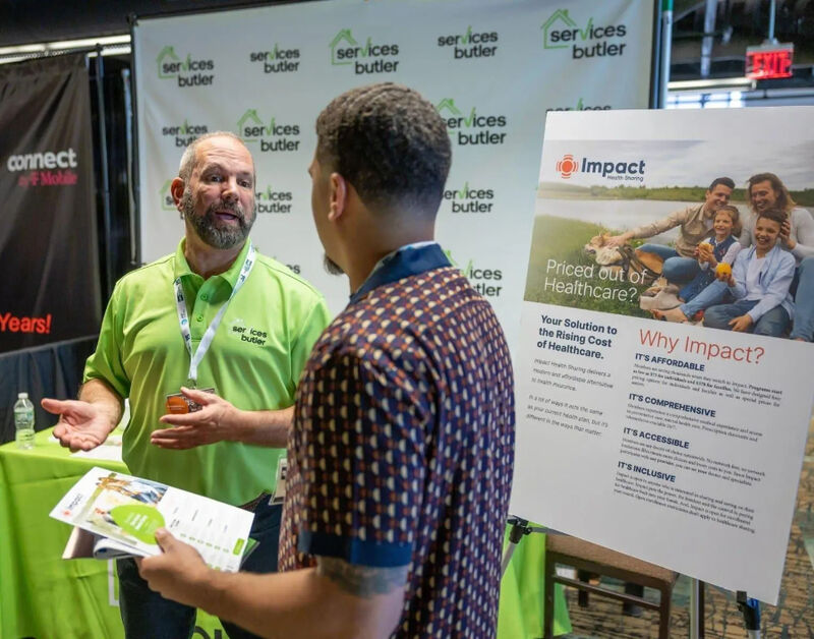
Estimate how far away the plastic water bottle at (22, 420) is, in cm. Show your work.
Edge pixels: (23, 392), (25, 448)
Actual span ≈ 21.6 cm
Span in the image = sqrt((25 - 23)^2 + (448 - 392)^2) = 56 px
Focal length ≈ 700 px
Distance from the camera = focal length * actual span / span in the image = 700 * 21.6 / 56 = 270.0 cm
